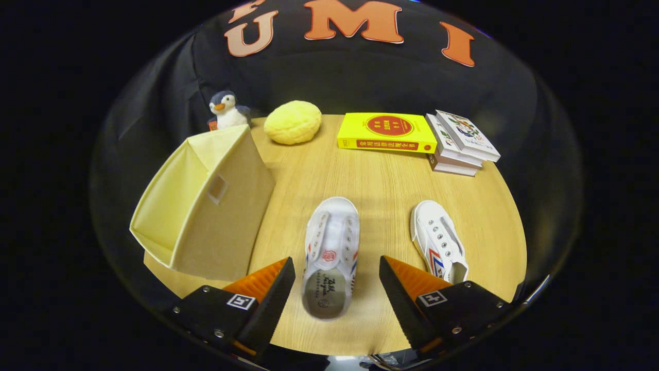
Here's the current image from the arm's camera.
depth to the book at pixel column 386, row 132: 41 cm
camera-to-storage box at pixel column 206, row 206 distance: 17 cm
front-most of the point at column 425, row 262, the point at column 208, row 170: The point at column 425, row 262
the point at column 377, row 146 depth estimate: 42 cm
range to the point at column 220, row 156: 30 cm
